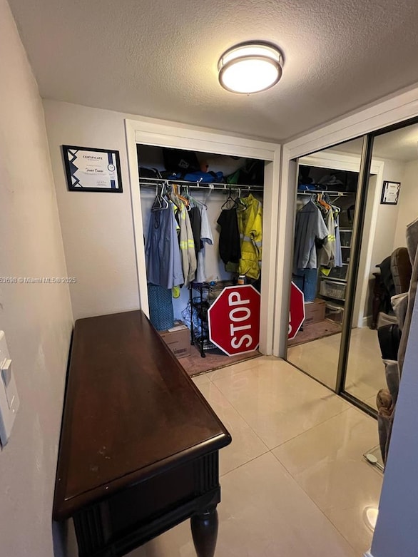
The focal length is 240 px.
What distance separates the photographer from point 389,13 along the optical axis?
898 millimetres

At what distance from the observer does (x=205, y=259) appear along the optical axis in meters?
2.85

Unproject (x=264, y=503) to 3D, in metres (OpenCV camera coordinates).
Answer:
(0.30, 1.19, 1.27)

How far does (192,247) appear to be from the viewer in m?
2.41

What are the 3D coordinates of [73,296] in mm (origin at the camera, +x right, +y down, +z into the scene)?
(-908, 121, 1628)

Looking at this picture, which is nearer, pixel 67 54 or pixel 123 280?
pixel 67 54

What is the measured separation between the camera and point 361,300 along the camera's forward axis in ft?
6.71

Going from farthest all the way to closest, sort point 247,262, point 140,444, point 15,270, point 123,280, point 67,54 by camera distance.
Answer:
1. point 247,262
2. point 123,280
3. point 67,54
4. point 140,444
5. point 15,270

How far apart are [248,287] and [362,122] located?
5.39 feet

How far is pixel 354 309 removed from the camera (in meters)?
2.02

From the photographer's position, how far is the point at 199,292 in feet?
9.34

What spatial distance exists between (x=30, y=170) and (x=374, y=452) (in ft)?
7.67

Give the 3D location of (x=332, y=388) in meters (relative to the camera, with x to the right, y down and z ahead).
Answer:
(1.09, 0.97, 2.11)

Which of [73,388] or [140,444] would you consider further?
[73,388]

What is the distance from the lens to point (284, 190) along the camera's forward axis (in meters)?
2.25

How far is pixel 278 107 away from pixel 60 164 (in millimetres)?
1420

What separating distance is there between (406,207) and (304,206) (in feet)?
2.87

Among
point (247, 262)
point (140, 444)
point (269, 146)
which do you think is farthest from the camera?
point (247, 262)

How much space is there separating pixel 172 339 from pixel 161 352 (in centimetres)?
144

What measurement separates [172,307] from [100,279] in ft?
3.47

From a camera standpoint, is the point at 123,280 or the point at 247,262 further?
the point at 247,262

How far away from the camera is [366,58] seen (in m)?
1.13

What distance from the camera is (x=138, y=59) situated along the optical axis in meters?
1.13
